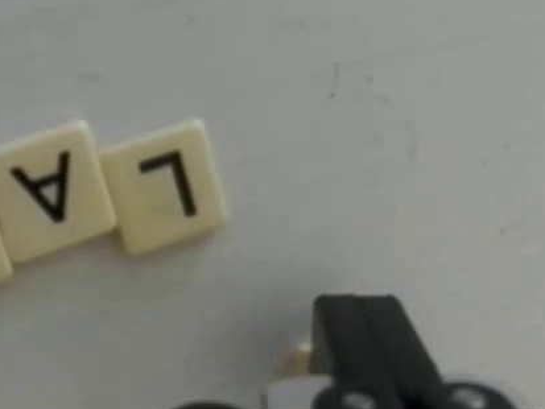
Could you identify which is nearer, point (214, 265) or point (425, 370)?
point (425, 370)

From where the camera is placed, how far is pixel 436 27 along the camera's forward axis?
0.183m

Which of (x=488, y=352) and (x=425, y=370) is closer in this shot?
(x=425, y=370)

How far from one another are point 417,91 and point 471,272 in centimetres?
3.7

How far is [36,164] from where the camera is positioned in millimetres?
152

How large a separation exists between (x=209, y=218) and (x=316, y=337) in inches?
1.07

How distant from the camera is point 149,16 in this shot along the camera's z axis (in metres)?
0.160

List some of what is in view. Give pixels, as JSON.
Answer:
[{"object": "letter tile", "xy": [298, 362]}]

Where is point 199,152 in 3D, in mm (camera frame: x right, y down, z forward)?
(-13, -9, 165)

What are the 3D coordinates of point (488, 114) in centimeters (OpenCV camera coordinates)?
(4.1, -1.7, 18.9)

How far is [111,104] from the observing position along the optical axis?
159 mm

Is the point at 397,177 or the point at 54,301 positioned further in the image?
the point at 397,177

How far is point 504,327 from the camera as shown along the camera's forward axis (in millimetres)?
196

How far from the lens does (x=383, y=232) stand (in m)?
0.183

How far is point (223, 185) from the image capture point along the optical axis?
0.554 ft

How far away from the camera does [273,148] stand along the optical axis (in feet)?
0.564

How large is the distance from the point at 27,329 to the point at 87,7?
0.054m

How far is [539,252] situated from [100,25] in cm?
9.8
